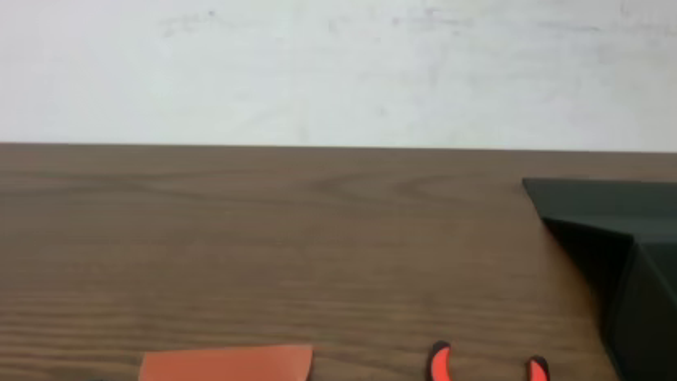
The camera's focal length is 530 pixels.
Given the surface at <422, 308> and the surface at <570, 129>, the farther one from the lens is the surface at <570, 129>.
In camera coordinates, the surface at <627, 230> has a depth of 32.1 cm.
The scene depth at the surface at <552, 65> is 61.5 cm.
Comparing the surface at <371, 334> and the surface at <126, 202>, the more distant object is the surface at <126, 202>.
The picture puts the surface at <12, 225> at a depth of 49.3 cm.
The surface at <126, 202> and the surface at <12, 225> are 9.5 cm apart.
The real-world distance between the surface at <552, 65> and the surface at <422, 308> is approximately 38.7 cm.
